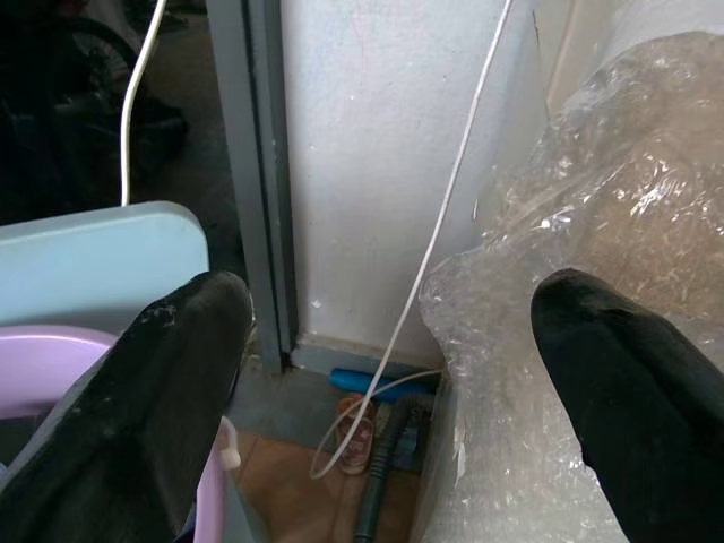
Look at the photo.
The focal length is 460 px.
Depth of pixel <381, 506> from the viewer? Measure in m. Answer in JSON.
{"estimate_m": 0.846}
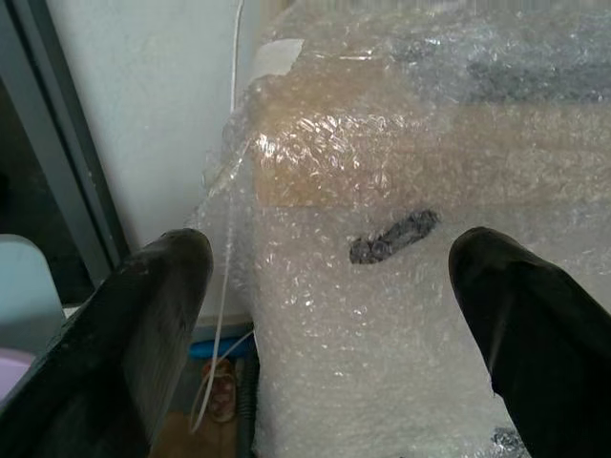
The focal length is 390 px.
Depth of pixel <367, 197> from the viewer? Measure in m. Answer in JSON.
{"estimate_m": 0.220}
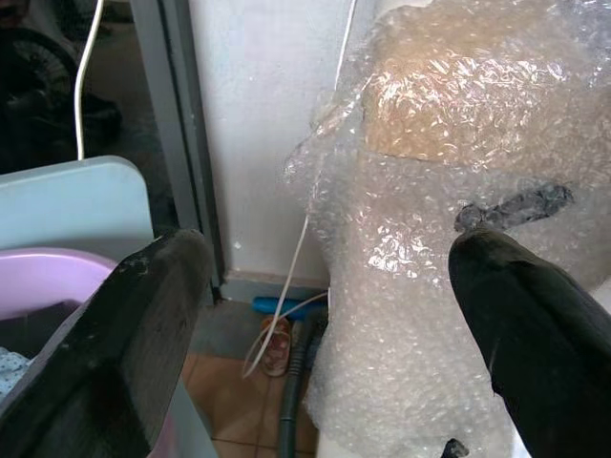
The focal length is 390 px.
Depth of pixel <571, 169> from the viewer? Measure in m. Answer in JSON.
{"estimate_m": 0.189}
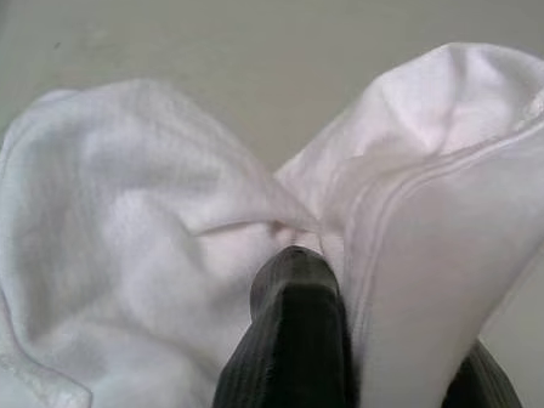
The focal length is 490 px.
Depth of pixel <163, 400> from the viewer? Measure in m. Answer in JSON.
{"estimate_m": 0.086}
